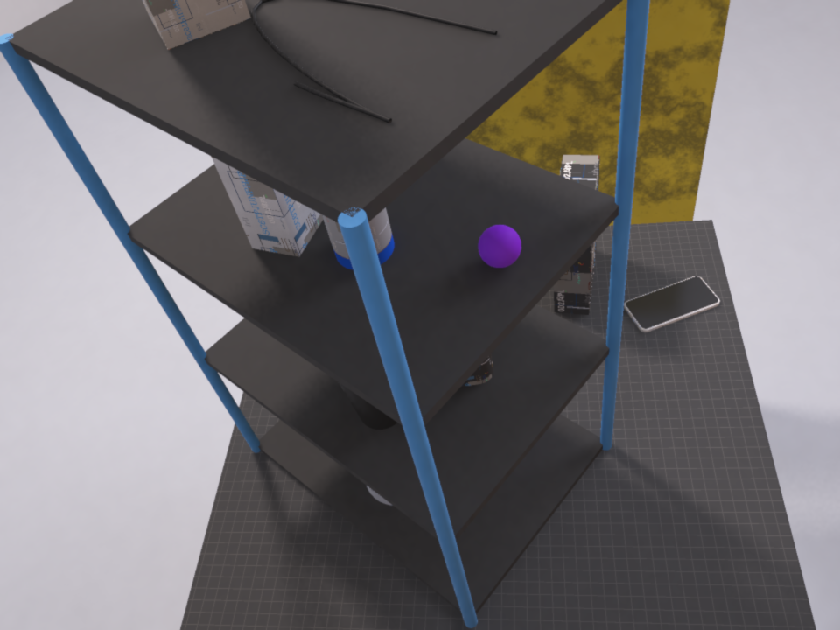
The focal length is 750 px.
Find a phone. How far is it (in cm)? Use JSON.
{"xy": [671, 304], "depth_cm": 123.4}
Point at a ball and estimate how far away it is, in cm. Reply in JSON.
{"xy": [500, 246], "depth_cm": 67.8}
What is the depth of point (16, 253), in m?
2.89
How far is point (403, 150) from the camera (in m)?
0.47
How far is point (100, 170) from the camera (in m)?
3.17
